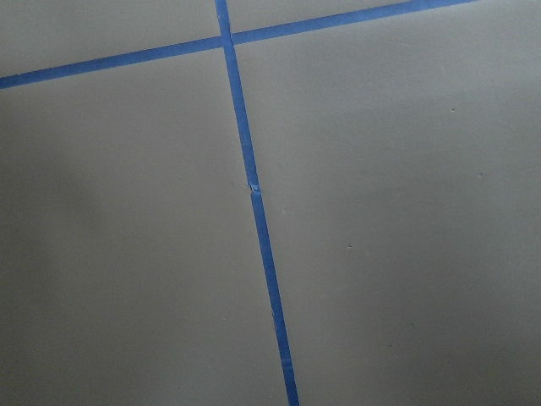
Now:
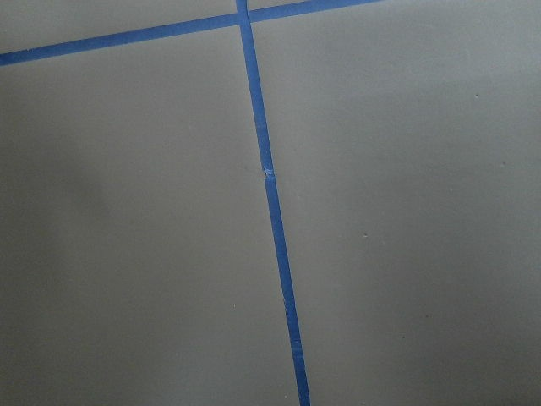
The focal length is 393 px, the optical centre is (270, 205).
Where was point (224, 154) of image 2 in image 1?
[211, 171]
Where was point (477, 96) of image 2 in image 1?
[453, 110]
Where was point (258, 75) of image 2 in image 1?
[242, 95]
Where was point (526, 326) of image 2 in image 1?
[509, 332]
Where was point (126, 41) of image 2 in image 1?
[114, 65]
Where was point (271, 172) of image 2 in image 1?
[257, 187]
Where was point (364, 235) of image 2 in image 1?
[349, 246]
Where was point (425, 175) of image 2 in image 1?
[406, 187]
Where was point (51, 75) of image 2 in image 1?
[42, 98]
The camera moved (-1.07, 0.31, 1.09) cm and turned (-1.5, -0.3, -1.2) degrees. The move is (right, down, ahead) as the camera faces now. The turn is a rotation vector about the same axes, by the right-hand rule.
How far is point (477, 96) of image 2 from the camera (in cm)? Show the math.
Match in image 1: (453, 110)
Lens distortion: small
Corrected for the turn = (453, 110) rotated by (1.5, 0.3, 1.2) degrees = (459, 103)
Shift in x = 459 − 477 = -18 px
Pixels from centre = 459 − 270 = 189 px
Depth = (focal length × move right − pixels from centre × move ahead) ÷ shift = (393 × (-1.07) − 189 × 1.09) ÷ (-18) = (-420.51 − 206.01) ÷ (-18) = -626.52 ÷ (-18) = 34.8 cm
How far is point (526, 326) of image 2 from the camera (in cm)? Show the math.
Match in image 1: (509, 332)
Lens distortion: small
Corrected for the turn = (509, 332) rotated by (1.5, 0.3, 1.2) degrees = (507, 326)
Shift in x = 507 − 526 = -19 px
Pixels from centre = 507 − 270 = 237 px
Depth = (focal length × move right − pixels from centre × move ahead) ÷ shift = (393 × (-1.07) − 237 × 1.09) ÷ (-19) = (-420.51 − 258.33) ÷ (-19) = -678.84 ÷ (-19) = 35.7 cm
